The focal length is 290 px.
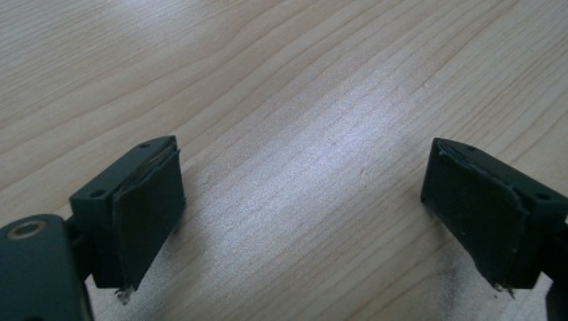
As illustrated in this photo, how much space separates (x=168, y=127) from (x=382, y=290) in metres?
0.096

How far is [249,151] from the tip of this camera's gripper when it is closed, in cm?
1.8

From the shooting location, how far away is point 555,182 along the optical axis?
0.355 feet

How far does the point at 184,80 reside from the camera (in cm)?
12.2

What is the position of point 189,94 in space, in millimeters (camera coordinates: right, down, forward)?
(-39, -27, 120)

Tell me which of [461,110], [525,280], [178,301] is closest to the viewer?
[525,280]

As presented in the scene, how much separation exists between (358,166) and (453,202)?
1.40 inches

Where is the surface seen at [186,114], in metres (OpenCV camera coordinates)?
(-0.039, -0.019, 0.116)

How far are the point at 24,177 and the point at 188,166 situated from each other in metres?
0.058

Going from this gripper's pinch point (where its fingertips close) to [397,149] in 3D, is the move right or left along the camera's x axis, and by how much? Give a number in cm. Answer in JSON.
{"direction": "right", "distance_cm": 3.9}

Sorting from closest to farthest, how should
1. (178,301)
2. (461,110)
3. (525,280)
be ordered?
(525,280) → (178,301) → (461,110)

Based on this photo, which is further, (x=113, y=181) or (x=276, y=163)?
(x=276, y=163)

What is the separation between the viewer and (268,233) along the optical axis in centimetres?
9.8

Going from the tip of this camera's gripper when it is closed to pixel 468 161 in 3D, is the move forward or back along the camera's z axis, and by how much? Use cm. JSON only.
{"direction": "back", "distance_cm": 3.2}

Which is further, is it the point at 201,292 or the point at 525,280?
the point at 201,292

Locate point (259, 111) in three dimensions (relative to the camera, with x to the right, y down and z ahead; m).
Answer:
(-0.010, -0.020, 0.117)

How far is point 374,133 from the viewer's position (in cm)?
11.5

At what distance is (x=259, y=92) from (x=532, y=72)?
122 millimetres

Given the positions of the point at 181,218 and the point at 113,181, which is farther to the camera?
the point at 181,218

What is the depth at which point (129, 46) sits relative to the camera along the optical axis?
0.129 m

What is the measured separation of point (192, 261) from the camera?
0.094 metres

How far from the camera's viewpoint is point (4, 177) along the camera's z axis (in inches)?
4.08

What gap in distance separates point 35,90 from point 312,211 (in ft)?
0.403

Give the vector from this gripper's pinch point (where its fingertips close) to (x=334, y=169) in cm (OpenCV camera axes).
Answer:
(1.4, 0.8, 0.0)

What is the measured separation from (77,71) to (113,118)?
0.102 ft

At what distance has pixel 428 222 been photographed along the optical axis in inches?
3.98

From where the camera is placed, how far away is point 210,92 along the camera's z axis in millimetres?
120
